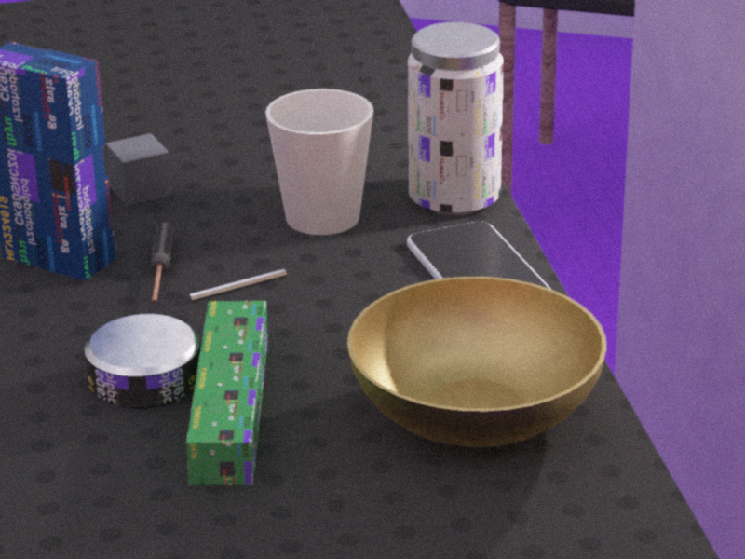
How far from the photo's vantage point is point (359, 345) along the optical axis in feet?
4.720

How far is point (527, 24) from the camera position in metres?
4.280

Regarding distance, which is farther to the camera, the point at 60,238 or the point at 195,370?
the point at 60,238

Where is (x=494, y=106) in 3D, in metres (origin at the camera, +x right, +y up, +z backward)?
(0.103, 0.145, -1.672)

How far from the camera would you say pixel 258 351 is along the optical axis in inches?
57.13

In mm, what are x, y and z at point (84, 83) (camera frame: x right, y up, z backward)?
(-225, 153, -1552)

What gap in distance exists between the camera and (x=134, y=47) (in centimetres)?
204.4

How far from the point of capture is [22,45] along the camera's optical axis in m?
1.589

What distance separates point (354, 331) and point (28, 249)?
34.5 centimetres

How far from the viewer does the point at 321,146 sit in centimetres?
162.9

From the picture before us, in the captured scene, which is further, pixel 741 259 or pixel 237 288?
pixel 741 259

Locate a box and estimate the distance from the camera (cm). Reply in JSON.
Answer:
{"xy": [53, 162], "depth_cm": 157.6}

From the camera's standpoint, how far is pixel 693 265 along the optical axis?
2.216 m

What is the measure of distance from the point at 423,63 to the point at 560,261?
1761 mm

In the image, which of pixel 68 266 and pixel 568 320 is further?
pixel 68 266

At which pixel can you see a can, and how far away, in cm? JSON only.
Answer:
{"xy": [142, 361], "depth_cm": 144.4}

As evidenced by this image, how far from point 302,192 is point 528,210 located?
1.920m

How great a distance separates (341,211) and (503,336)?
243mm

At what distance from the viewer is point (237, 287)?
5.251 feet
